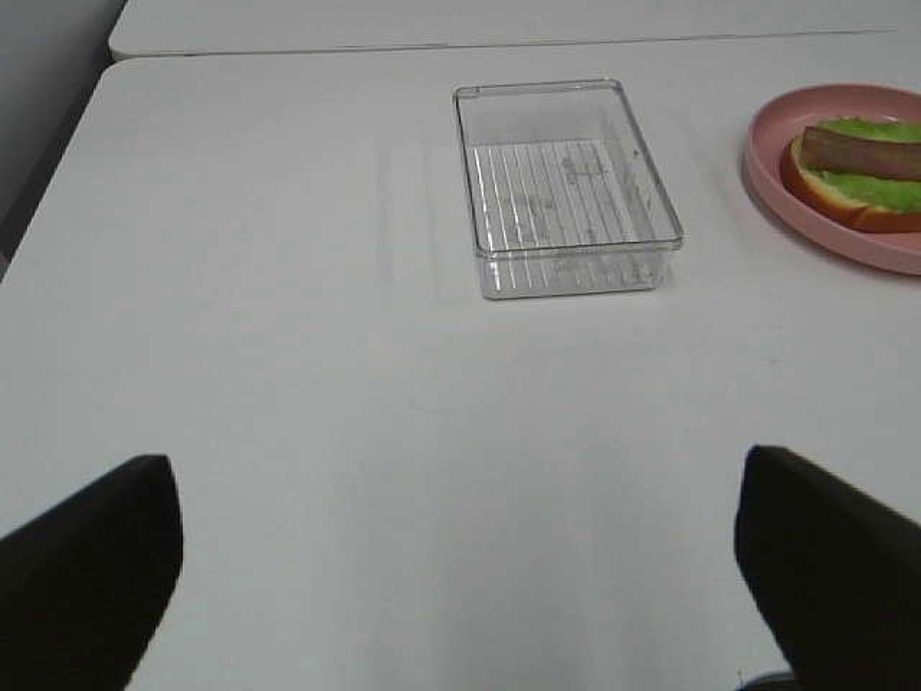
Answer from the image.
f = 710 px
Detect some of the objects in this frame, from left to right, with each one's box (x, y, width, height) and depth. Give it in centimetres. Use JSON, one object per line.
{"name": "pink plate", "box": [745, 83, 176, 192], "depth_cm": 58.9}
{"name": "hot dog", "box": [780, 117, 141, 116], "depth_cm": 52.0}

